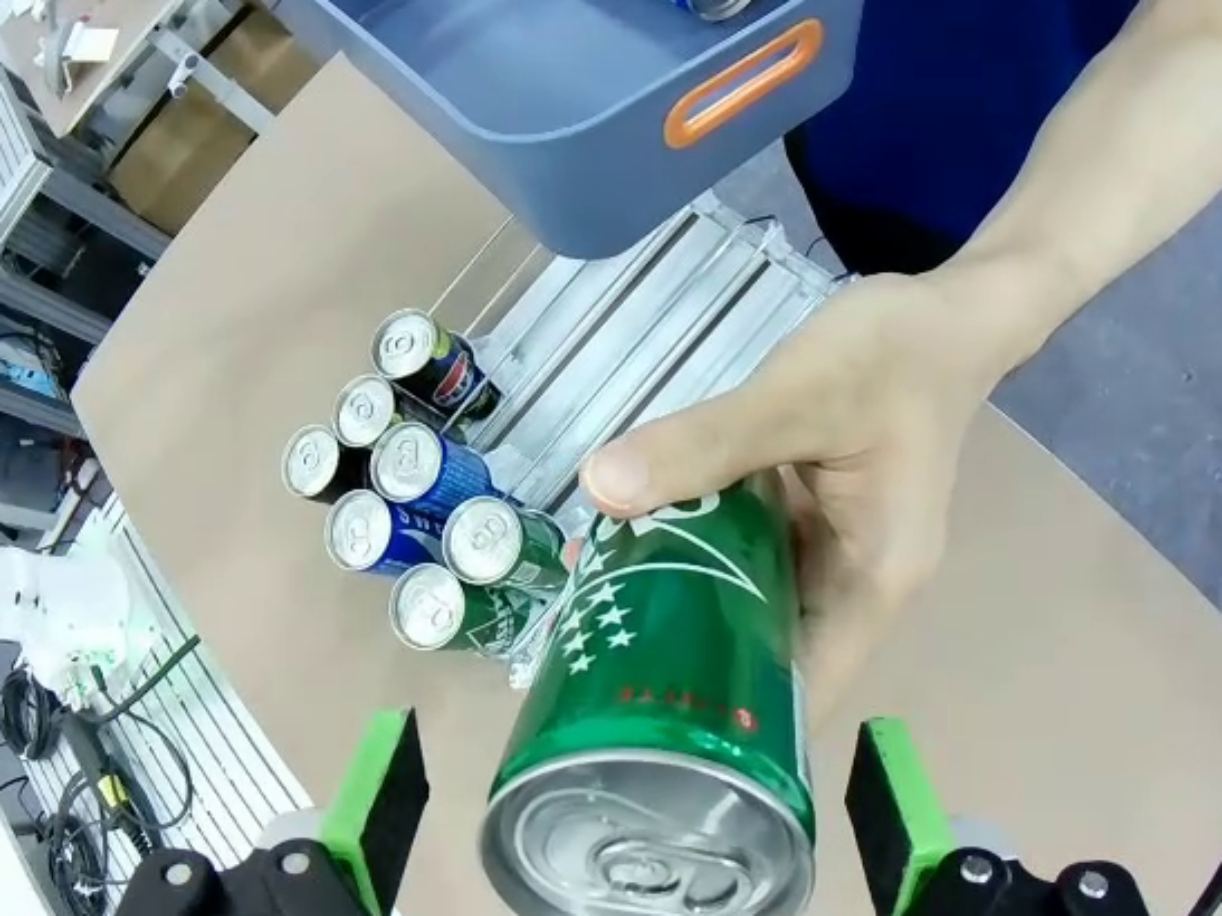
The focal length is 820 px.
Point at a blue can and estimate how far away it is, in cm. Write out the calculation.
Position in the image: (374, 535)
Edges: (383, 499), (383, 573)
Span in the image = 573 - 499 = 74 px
Real span: about 4.6 cm
Distance = focal length * real span / span in the image = 820 * 4.6 / 74 = 51.0 cm
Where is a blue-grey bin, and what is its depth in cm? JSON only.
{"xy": [548, 30], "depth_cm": 38.7}
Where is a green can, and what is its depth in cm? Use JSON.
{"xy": [682, 789], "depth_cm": 13.3}
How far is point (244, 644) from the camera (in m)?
0.680
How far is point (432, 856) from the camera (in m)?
0.591
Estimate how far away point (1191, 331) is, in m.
1.275
